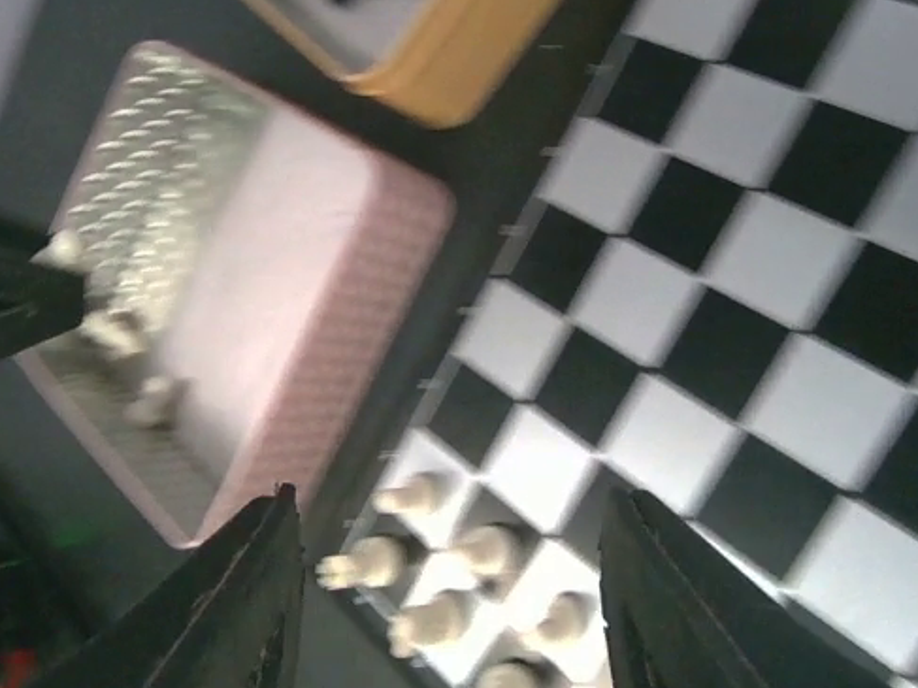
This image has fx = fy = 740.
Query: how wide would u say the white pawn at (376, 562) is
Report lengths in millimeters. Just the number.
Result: 16
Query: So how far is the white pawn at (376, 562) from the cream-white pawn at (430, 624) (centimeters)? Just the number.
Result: 3.4
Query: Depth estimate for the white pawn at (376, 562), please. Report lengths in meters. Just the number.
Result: 0.265
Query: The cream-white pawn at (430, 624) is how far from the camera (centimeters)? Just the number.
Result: 23.9
